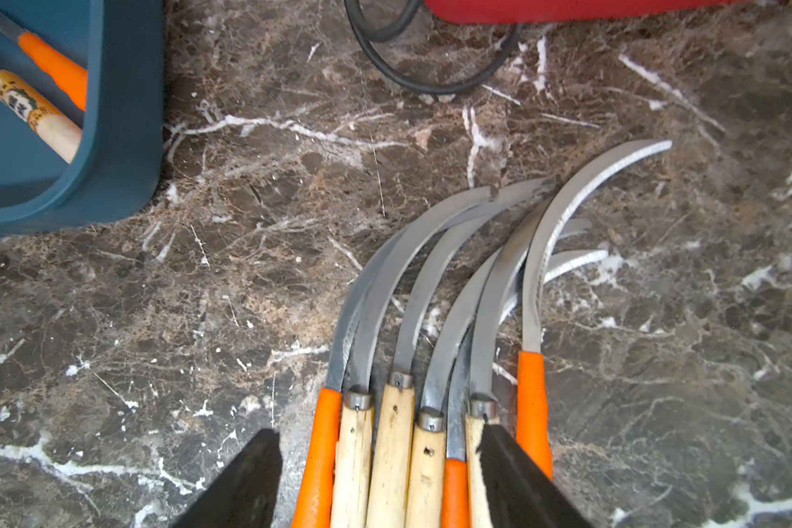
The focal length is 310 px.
Q: in the tool frame, how should the end effector translate to align with the wooden handle at pixel (x=386, y=507)? Tell me briefly.
The offset is 0.003 meters right and 0.112 meters down.
Q: in the tool frame, how should the end effector translate to align with the outermost orange handle at pixel (x=312, y=517)? Tell me briefly.
The offset is 0.044 meters left and 0.133 meters down.
The orange sickle handle at pixel (x=531, y=434), left of the hand or right of it? Tell me briefly.
Should be right.
depth of the orange sickle handle at pixel (x=531, y=434)
Tell me briefly.
I'd say 0.190 meters.
What is the projected distance from the fingertips to the wooden handle at pixel (x=386, y=507) along the approach direction? Tell me briefly.
0.042 meters in the pointing direction.
Along the approach axis only, how far from the fingertips to the outermost orange handle at pixel (x=312, y=517)? Tell me briefly.
0.047 meters from the fingertips.
